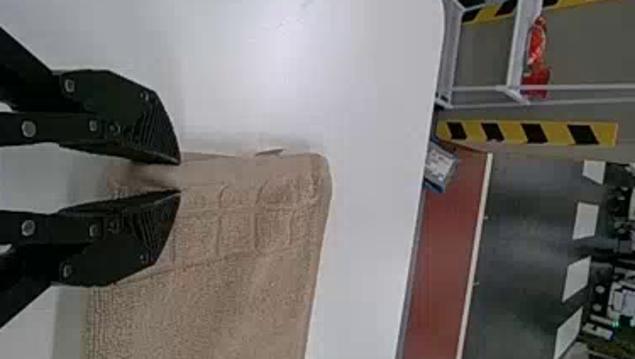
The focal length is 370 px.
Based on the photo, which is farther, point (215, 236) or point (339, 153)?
point (339, 153)

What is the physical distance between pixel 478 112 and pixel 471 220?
3.448 ft

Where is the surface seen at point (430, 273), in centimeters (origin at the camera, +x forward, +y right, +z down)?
(234.3, 71.3, 59.4)

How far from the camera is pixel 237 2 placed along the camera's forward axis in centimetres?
23.7

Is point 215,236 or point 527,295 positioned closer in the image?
point 215,236

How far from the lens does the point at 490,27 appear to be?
1.910m

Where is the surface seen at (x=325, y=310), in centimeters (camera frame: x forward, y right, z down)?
(33.5, 0.7, 12.0)

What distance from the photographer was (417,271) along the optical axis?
220.6 centimetres

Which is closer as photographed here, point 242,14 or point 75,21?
point 75,21

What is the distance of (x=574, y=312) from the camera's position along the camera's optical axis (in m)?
6.283

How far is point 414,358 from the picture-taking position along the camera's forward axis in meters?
2.326

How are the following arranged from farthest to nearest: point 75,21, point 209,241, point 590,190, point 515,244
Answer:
point 590,190
point 515,244
point 209,241
point 75,21

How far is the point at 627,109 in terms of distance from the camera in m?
1.520

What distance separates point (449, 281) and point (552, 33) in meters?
1.623

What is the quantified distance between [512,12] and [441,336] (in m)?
2.054

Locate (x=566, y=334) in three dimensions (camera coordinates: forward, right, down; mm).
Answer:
(5994, 3982, 2487)

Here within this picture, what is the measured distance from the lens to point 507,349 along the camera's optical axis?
3.738 metres

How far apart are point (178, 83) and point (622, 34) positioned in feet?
6.462

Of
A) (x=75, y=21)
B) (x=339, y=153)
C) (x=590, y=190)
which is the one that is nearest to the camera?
(x=75, y=21)

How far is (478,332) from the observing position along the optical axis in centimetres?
307.9

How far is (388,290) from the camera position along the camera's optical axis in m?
0.405

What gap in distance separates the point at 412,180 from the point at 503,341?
3.950 m

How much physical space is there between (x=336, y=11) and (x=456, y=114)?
1864mm
